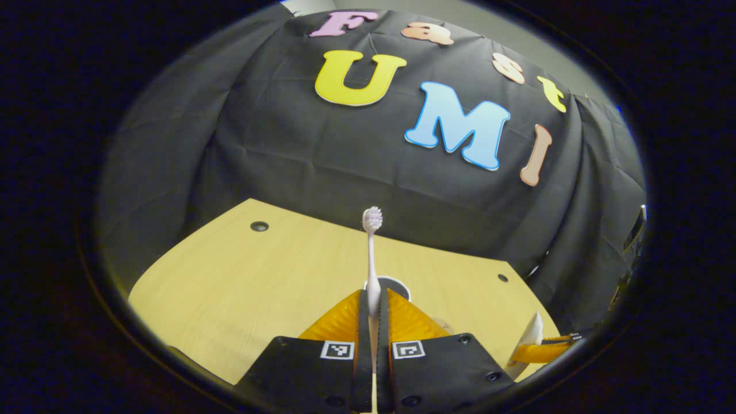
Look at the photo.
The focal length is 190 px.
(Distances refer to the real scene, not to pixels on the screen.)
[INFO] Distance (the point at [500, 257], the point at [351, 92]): 110.5 cm
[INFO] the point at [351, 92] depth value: 51.3 cm
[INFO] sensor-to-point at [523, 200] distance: 59.3 cm
